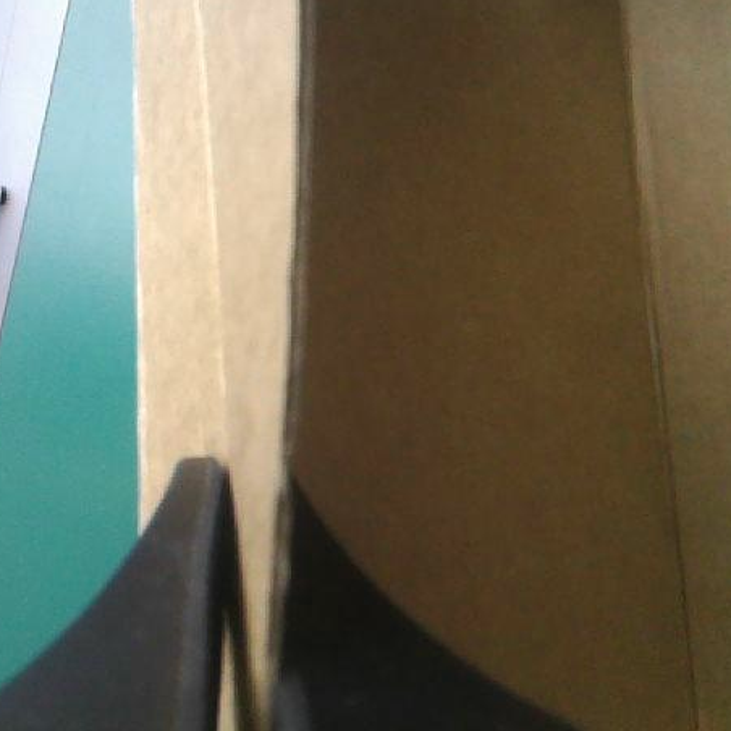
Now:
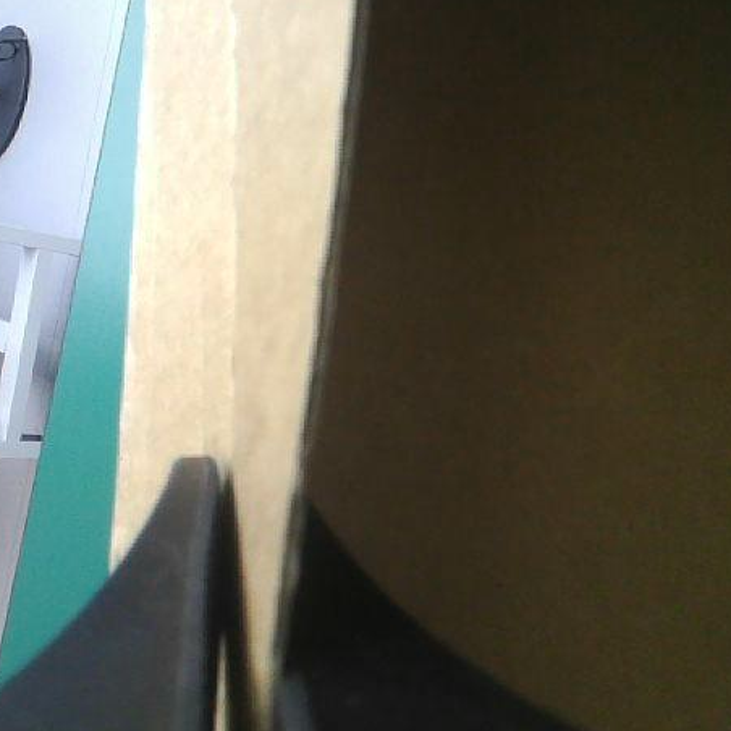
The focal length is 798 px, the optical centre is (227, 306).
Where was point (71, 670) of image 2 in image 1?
on the gripper
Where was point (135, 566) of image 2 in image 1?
on the gripper
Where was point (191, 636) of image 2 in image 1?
on the gripper
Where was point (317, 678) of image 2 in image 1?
on the gripper
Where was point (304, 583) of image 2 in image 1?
on the gripper
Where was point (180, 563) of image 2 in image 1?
on the gripper
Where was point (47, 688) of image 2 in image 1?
on the gripper
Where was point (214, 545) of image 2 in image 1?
on the gripper
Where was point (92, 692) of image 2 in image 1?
on the gripper
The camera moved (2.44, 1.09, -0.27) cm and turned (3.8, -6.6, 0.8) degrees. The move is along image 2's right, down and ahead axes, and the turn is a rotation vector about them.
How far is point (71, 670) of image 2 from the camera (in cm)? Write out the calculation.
Match in image 1: it moves with the camera, so can't triangulate
Estimated depth ≈ 6.8 cm
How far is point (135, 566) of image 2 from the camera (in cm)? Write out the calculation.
Match in image 1: it moves with the camera, so can't triangulate
Estimated depth ≈ 8.6 cm
